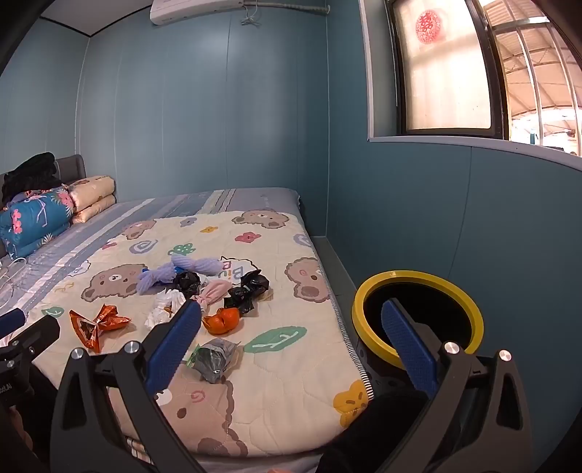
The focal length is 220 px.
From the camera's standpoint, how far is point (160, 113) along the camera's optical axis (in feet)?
4.965

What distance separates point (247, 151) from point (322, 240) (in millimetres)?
1018

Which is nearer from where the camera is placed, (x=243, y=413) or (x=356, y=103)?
(x=243, y=413)

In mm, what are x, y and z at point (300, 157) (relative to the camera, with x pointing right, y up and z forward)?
(66, 659, 1798)

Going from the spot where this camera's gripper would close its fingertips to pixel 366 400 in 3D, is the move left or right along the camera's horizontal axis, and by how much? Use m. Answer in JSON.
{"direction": "right", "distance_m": 0.088}

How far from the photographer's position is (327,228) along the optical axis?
2028 mm

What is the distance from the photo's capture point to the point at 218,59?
1.393 meters

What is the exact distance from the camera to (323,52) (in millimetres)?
1443

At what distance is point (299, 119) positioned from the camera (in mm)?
1674

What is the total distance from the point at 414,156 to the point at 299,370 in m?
0.737

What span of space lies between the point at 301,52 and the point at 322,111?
0.597 metres

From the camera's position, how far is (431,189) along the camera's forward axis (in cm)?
59.4

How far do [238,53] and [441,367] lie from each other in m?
2.151

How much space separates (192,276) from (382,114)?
1.106 metres

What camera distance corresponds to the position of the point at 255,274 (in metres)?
0.469

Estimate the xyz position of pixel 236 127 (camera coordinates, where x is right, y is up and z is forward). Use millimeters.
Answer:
(-461, 897, 1657)

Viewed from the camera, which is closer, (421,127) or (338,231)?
(421,127)

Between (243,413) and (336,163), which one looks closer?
(243,413)

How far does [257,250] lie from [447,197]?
583 mm

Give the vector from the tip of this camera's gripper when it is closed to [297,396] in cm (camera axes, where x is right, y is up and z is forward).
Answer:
(0.4, -16.4, 9.8)

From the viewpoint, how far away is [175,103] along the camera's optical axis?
59.17 inches

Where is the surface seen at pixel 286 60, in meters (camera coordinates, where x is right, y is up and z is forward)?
(-0.056, 1.482, 1.457)

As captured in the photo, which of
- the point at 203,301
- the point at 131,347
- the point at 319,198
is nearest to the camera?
the point at 131,347

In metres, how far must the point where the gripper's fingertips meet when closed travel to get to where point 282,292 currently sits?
0.346

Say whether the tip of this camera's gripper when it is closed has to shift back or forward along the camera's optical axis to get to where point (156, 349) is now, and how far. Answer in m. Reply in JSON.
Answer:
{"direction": "back", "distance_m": 0.064}

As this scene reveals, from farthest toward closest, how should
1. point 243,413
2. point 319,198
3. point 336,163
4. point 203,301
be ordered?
1. point 319,198
2. point 336,163
3. point 203,301
4. point 243,413

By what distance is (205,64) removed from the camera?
54.95 inches
